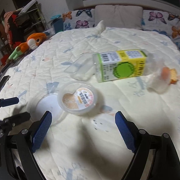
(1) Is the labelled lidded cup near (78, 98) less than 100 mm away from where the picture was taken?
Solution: no
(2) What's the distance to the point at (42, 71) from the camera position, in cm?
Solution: The depth is 30.1 cm.
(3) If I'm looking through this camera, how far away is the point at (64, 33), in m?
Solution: Maybe 0.529 m.
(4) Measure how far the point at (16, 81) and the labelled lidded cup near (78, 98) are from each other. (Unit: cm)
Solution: Roughly 32.4 cm in a straight line.
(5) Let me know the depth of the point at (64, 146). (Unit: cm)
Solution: Around 13.8 cm.
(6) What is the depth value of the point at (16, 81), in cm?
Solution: 30.3 cm, roughly.
